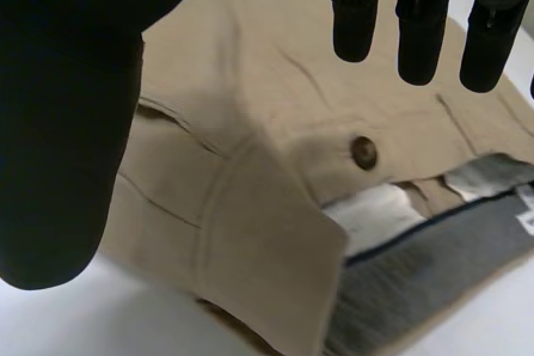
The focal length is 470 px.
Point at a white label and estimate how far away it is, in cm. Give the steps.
Location: (375, 215)
Endpoints: (363, 190), (386, 242)
Apparent size = √((386 - 363)² + (242 - 190)²) = 57 px
Physical size ≈ 3.1 cm
Depth = focal length × physical size / apparent size = 470 × 3.1 / 57 = 25.6 cm
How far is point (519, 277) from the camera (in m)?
0.28
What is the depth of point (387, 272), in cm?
22.8
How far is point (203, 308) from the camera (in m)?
0.17
